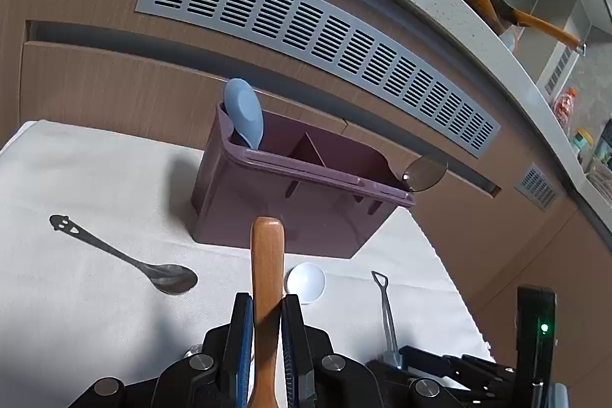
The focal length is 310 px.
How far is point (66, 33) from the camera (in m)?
0.256
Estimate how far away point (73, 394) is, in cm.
13.4
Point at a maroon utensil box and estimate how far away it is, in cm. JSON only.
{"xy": [332, 189], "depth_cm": 24.4}
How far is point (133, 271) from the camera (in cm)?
21.8
